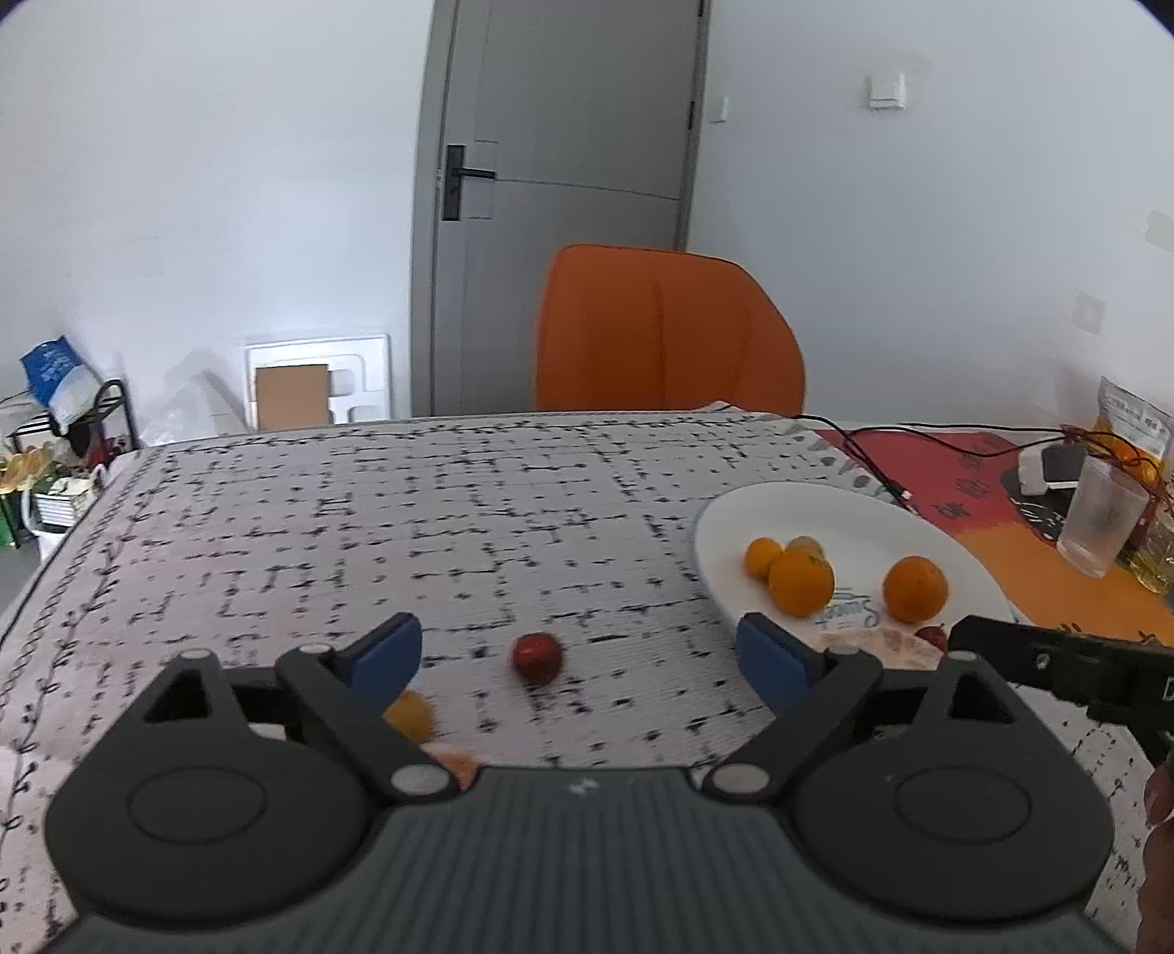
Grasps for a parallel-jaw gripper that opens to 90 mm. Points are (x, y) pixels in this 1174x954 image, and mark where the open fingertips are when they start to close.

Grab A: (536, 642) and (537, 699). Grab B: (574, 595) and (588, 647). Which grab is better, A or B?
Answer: A

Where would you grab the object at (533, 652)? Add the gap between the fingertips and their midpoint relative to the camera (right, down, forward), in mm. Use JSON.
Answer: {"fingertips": [[507, 650], [566, 686]], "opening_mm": 34, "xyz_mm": [-21, 81, 241]}

